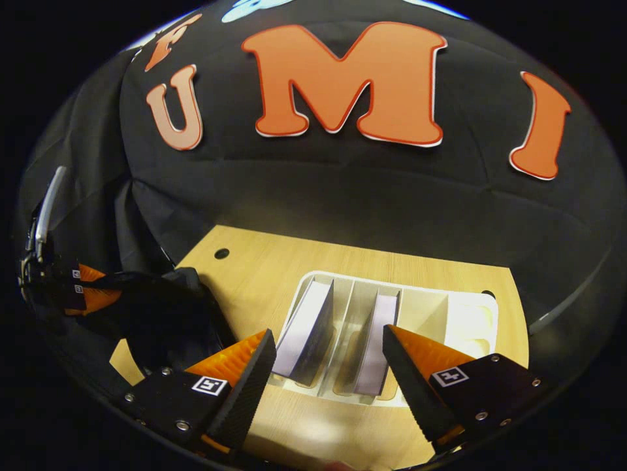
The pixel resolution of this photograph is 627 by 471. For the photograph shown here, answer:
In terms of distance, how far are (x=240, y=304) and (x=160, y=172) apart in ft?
1.985

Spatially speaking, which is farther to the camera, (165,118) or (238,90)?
(165,118)

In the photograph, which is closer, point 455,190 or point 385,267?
point 455,190

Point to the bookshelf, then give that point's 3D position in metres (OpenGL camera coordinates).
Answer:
[468, 320], at (0.235, -0.145, -0.229)

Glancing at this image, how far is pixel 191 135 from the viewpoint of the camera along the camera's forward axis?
0.424m

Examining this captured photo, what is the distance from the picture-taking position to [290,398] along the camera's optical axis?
283 millimetres

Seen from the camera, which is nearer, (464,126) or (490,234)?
(464,126)

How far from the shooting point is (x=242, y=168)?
490 millimetres

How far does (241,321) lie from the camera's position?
1.474 ft

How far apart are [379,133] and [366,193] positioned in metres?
0.167

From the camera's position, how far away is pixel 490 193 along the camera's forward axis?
31.8cm

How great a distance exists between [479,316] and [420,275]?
29.0 centimetres

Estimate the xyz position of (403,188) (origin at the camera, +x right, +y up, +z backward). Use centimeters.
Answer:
(18.8, 11.3, -40.4)

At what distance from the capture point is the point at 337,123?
0.329 meters

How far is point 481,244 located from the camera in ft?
1.451

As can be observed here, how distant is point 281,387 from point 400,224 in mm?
494

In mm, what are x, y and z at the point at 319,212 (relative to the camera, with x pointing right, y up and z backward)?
(16, 68, -553)

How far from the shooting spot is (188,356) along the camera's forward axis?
1.067 ft
